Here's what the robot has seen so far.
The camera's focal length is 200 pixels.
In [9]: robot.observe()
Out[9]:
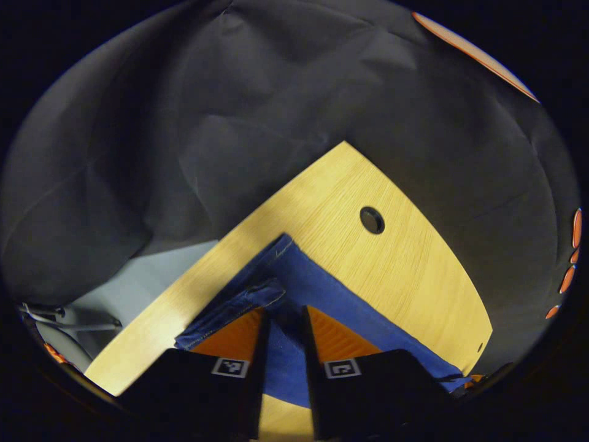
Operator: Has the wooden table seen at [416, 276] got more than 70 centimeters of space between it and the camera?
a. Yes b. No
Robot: b
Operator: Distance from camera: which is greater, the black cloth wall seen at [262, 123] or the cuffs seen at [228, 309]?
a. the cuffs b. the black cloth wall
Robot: b
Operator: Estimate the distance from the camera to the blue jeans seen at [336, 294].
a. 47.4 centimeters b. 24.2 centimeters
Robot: b
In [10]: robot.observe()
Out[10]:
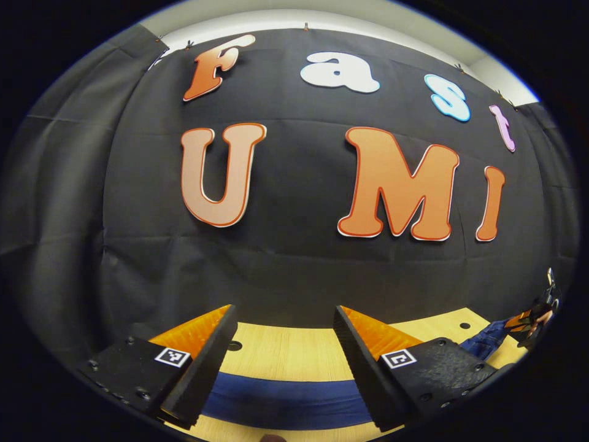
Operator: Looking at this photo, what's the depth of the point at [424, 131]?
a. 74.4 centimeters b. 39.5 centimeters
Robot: b
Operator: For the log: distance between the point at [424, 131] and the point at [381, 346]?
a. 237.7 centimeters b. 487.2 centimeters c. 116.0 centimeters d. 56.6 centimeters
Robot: d
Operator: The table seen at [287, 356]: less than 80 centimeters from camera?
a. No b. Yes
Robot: b
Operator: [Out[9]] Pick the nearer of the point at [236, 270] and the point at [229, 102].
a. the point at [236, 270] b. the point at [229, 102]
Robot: a
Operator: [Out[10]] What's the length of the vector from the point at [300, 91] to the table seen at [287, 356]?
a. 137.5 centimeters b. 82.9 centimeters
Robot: b
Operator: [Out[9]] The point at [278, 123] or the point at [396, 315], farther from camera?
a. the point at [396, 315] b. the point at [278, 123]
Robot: b
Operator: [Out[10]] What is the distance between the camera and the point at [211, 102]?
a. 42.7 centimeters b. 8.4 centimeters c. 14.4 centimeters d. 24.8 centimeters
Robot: a
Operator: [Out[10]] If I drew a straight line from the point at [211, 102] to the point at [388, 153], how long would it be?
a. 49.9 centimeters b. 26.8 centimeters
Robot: a
